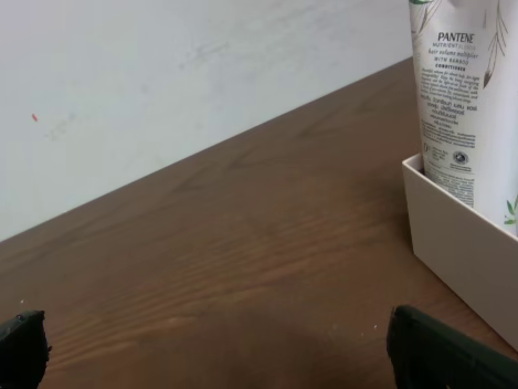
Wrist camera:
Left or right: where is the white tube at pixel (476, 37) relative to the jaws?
I'd say right.
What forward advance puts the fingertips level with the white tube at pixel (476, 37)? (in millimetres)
The white tube at pixel (476, 37): 108 millimetres.
